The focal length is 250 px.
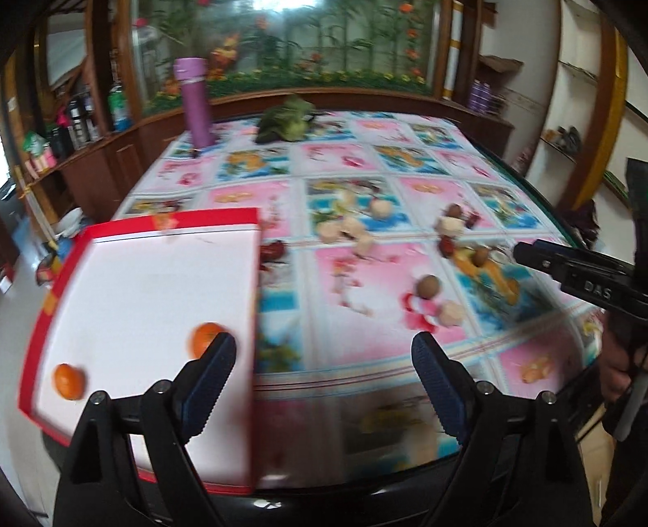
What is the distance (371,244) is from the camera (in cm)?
24.6

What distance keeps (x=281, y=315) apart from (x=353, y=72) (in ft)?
4.755

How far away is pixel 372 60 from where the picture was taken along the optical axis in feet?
3.533

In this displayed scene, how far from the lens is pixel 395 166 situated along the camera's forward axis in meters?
0.403

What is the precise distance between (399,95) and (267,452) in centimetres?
155.5

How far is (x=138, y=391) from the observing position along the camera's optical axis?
0.140m

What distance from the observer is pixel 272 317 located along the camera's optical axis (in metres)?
0.205

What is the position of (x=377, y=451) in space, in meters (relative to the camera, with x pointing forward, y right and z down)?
(0.131, 0.036, 0.125)

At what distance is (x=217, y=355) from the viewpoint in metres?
0.089

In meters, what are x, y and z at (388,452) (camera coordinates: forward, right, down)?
(0.130, 0.043, 0.126)

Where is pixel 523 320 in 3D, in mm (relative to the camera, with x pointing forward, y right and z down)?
(197, 208, 58)

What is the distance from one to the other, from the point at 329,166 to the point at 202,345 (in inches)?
13.35

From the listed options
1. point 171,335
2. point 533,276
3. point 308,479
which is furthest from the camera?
point 533,276

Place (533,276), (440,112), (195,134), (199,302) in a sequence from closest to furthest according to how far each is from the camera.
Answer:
(199,302) < (533,276) < (195,134) < (440,112)

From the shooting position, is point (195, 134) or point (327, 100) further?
point (327, 100)

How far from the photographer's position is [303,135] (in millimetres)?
467

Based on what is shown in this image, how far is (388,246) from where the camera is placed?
268mm

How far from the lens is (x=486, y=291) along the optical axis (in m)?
0.226

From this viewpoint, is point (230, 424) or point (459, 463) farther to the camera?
point (230, 424)

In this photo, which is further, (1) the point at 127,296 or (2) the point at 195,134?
(2) the point at 195,134

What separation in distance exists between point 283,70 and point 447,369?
147.3 cm

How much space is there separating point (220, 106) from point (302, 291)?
1.273m

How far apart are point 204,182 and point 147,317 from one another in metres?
0.255
